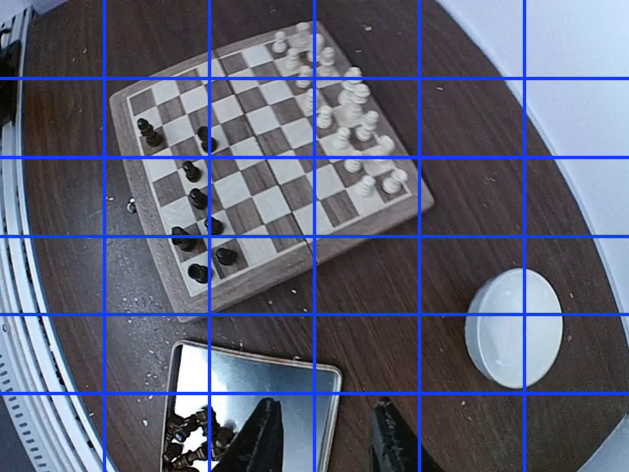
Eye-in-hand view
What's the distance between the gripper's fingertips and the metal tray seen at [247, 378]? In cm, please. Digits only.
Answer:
23.9
